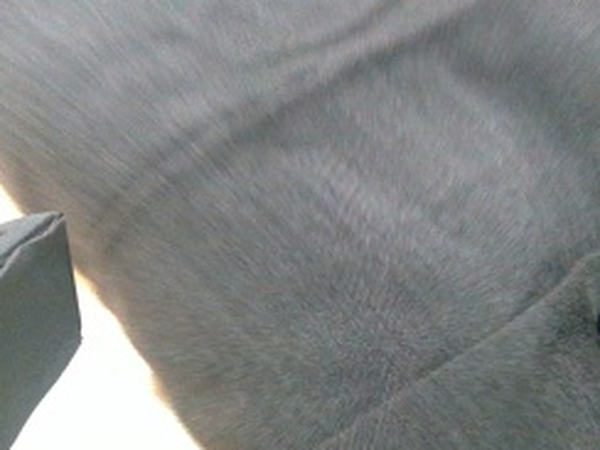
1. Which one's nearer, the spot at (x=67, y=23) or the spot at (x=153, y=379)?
The spot at (x=153, y=379) sits closer.
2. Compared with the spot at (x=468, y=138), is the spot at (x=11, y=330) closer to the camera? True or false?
True.
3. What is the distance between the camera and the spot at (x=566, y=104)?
0.126 metres or so.
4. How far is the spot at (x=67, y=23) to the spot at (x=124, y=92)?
Roughly 0.034 metres.
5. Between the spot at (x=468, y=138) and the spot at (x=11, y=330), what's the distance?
That's roughly 0.100 metres.
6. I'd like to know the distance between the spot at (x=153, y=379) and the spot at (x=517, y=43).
Roughly 0.119 metres.
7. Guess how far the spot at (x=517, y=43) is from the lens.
0.136 metres, roughly.
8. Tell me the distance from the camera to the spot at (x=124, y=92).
0.136 metres or so.
